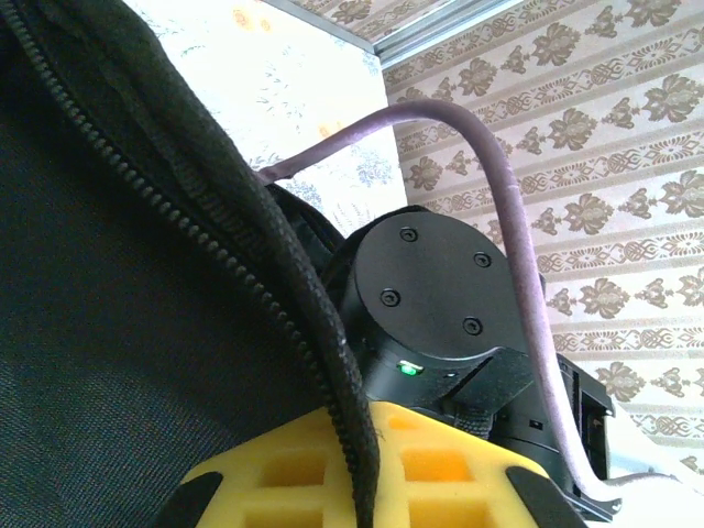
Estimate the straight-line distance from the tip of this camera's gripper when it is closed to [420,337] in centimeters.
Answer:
3.9

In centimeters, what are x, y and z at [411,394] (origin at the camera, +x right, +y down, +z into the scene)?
(1.9, 4.5, 14.7)

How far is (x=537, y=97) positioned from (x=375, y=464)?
78.2 centimetres

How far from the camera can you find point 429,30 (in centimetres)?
78.7

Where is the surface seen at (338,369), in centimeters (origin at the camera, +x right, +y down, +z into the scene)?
(-0.3, 1.5, 6.1)

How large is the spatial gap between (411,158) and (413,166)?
0.016 m

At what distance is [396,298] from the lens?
0.436 ft

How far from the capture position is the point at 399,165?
884 millimetres

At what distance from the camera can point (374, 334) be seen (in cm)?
12.9

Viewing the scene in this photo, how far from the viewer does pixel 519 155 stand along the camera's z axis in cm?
74.3

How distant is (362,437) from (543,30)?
815 millimetres

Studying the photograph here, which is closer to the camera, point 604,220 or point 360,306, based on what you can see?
point 360,306

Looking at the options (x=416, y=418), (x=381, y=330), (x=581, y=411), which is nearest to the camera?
(x=416, y=418)

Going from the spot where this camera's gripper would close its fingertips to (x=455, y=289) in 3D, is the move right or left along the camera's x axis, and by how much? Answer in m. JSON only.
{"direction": "right", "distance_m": 0.030}

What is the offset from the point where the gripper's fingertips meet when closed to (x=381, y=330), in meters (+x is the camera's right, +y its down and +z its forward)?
(0.006, -0.015, 0.032)

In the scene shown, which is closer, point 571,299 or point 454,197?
point 571,299

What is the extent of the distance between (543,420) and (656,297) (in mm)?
594

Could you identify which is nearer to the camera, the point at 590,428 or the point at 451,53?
the point at 590,428

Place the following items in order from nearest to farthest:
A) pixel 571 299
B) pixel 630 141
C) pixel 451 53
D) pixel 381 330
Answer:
pixel 381 330, pixel 630 141, pixel 571 299, pixel 451 53

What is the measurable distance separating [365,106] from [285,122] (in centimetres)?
22.0

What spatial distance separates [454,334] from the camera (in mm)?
129

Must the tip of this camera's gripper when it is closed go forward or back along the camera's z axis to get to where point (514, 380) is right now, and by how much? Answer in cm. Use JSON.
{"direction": "forward", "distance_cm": 5.2}

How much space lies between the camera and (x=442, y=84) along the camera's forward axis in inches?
31.83

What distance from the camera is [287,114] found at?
1.916ft

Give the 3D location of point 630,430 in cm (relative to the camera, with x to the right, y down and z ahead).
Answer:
(14.6, 8.8, 22.6)

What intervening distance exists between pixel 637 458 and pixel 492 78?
2.269 ft

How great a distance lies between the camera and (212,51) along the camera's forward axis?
0.497m
